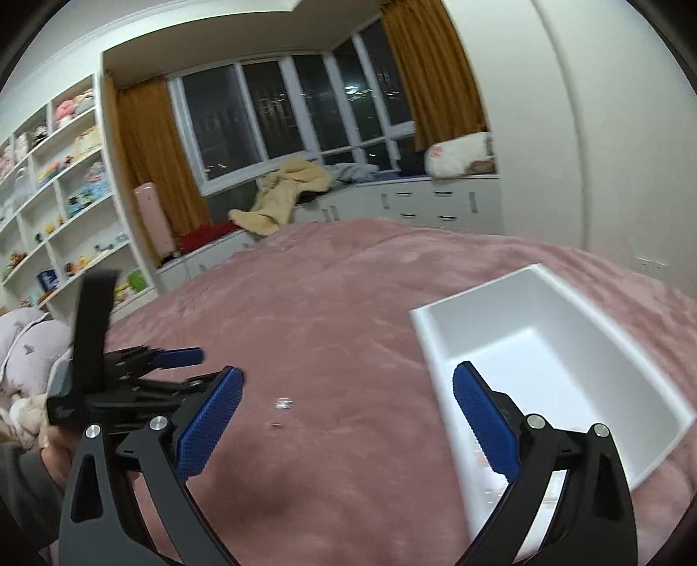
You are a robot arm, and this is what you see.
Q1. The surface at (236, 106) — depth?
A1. 195.9cm

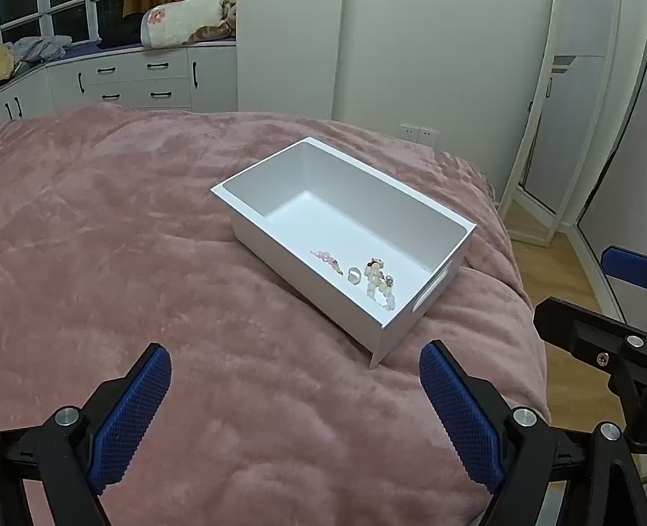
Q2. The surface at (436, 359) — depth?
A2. 10.7cm

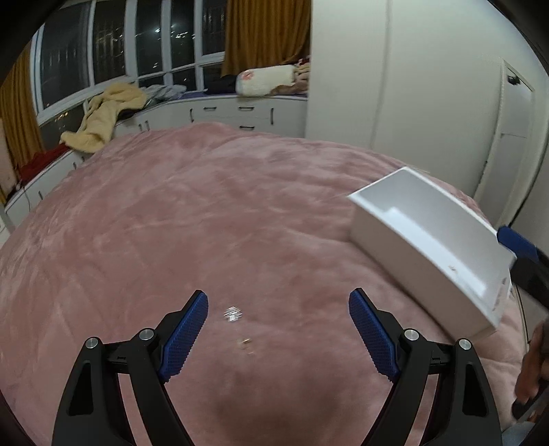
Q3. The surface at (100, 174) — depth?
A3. 54.7cm

